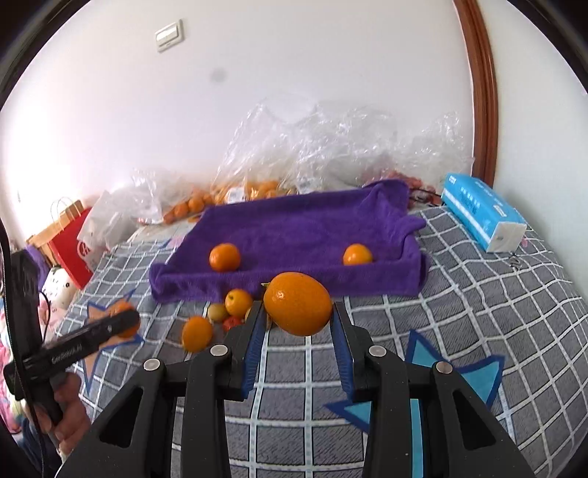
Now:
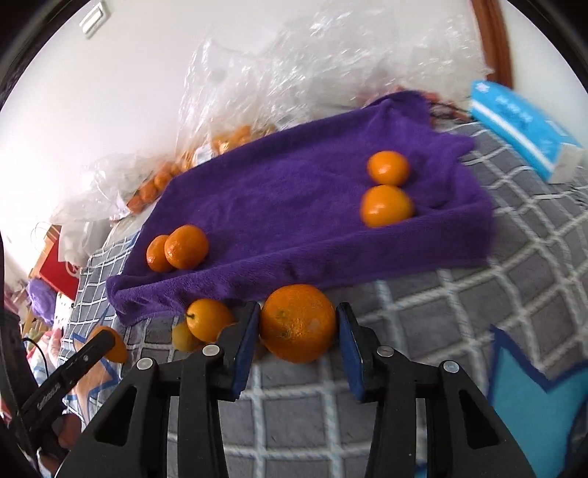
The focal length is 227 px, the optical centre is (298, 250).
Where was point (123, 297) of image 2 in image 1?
[169, 279]
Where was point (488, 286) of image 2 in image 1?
[413, 308]
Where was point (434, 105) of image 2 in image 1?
[415, 190]
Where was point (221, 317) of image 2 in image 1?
[247, 304]
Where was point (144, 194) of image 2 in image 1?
[178, 210]
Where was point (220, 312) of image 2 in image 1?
[248, 300]
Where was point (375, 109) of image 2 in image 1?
[369, 190]
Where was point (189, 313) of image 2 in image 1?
[230, 295]
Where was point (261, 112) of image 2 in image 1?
[288, 175]
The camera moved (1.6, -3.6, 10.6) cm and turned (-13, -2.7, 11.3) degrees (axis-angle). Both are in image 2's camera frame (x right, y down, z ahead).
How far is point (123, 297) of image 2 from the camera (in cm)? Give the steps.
Same point in image 1: (169, 279)
Lens distortion: too large to triangulate
Estimated depth ≈ 16.5 cm
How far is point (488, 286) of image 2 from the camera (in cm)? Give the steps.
Same point in image 1: (413, 308)
Lens distortion: too large to triangulate
Estimated depth ≈ 10.5 cm
